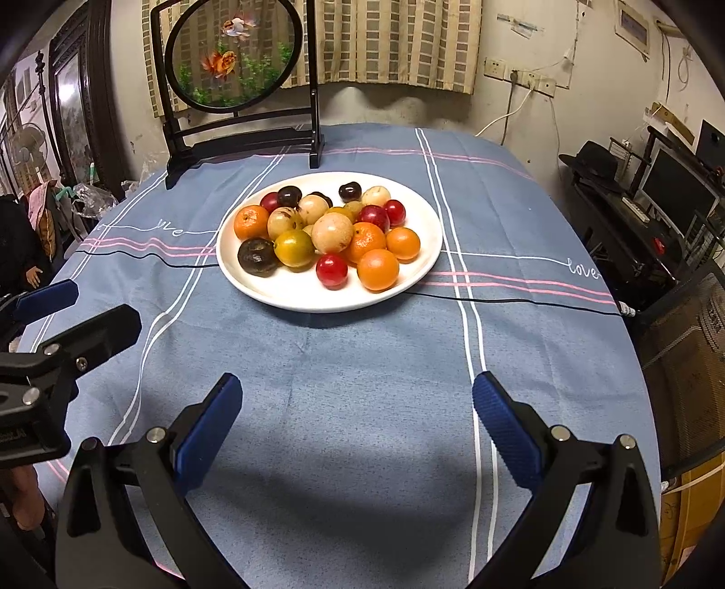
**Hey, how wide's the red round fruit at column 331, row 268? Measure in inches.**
1.2 in

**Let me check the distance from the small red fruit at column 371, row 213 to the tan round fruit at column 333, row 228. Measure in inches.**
2.4 in

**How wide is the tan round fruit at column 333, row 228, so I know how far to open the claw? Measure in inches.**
1.6 in

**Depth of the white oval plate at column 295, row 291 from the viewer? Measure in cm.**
27.4 cm

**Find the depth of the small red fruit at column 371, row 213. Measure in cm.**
30.4 cm

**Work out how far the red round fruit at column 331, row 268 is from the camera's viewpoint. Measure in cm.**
25.9 cm

